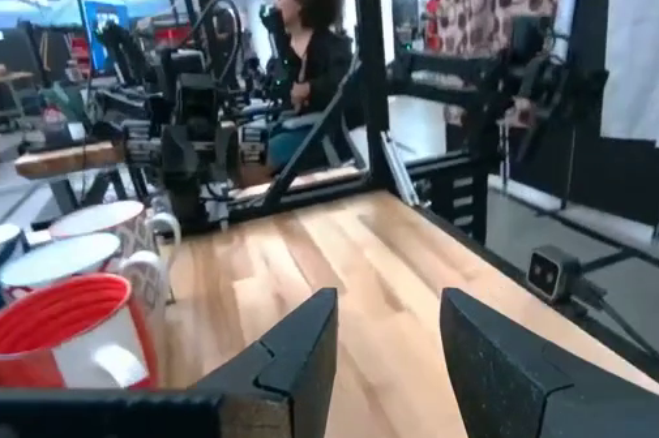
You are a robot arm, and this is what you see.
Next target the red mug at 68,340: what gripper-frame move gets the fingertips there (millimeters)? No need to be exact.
The move is 170 millimeters left, 80 millimeters down and 101 millimeters forward.
